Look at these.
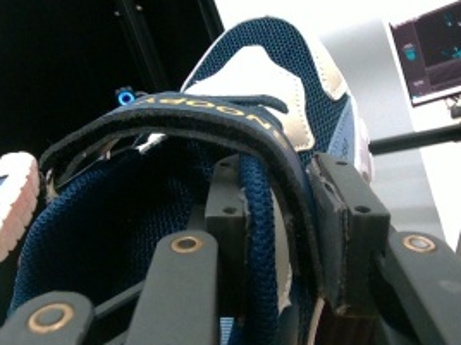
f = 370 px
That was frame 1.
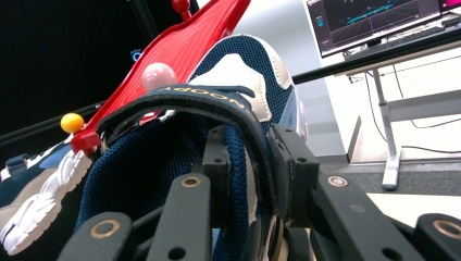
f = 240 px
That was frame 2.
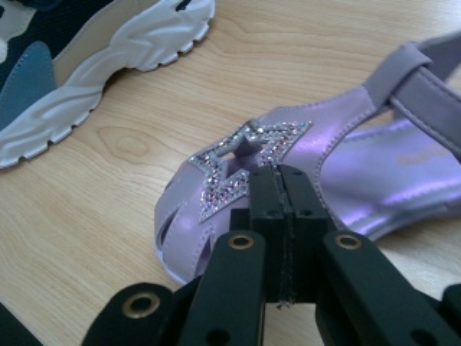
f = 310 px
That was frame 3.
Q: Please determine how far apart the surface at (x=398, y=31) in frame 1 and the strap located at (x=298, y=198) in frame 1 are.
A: Around 1.60 metres
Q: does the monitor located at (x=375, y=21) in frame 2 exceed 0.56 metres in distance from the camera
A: Yes
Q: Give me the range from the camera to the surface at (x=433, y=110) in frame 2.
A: Around 1.38 metres
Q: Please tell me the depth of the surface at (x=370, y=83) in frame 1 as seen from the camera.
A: Around 1.55 metres
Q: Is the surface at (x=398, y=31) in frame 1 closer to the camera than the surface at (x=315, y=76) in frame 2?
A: No
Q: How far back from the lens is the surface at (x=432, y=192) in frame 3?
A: Around 0.12 metres
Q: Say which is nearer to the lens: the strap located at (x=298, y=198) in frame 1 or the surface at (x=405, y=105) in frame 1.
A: The strap located at (x=298, y=198) in frame 1
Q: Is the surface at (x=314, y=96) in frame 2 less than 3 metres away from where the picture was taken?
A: Yes
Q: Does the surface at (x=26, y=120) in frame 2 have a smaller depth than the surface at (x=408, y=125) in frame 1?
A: Yes
